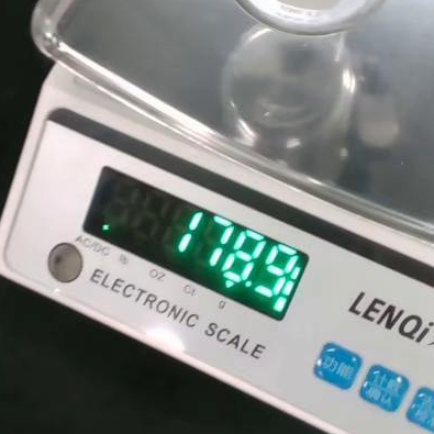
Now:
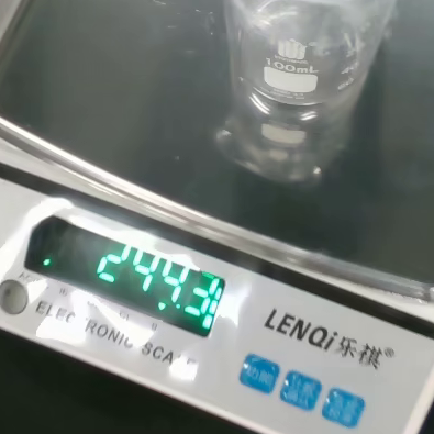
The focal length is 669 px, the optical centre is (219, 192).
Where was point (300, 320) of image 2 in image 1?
[391, 306]
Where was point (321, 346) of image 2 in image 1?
[413, 338]
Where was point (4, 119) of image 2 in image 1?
[84, 56]
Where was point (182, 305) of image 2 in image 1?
[253, 284]
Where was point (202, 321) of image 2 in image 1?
[274, 303]
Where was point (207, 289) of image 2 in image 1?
[283, 267]
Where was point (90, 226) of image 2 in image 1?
[162, 185]
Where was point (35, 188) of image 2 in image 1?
[104, 141]
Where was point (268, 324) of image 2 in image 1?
[353, 309]
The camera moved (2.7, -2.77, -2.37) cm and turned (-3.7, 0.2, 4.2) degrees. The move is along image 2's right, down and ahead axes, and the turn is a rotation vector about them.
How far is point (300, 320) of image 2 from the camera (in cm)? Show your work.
Same point in image 1: (391, 306)
Lens distortion: small
Corrected for the turn = (391, 306) rotated by (3.7, -0.2, -4.2) degrees = (393, 249)
Parallax in x = 393 - 300 = 93 px
Pixels from centre = 393 - 219 = 174 px
Depth = (focal length × move right - pixels from centre × move ahead) / parallax = (669 × 2.7 - 174 × (-2.37)) / 93 = (1806.3 - (-412.38)) / 93 = 2218.68 / 93 = 23.9 cm
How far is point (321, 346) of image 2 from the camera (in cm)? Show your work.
Same point in image 1: (413, 338)
Lens distortion: small
Corrected for the turn = (413, 338) rotated by (3.7, -0.2, -4.2) degrees = (417, 279)
Parallax in x = 417 - 321 = 96 px
Pixels from centre = 417 - 219 = 198 px
Depth = (focal length × move right - pixels from centre × move ahead) / parallax = (669 × 2.7 - 198 × (-2.37)) / 96 = (1806.3 - (-469.26)) / 96 = 2275.56 / 96 = 23.7 cm
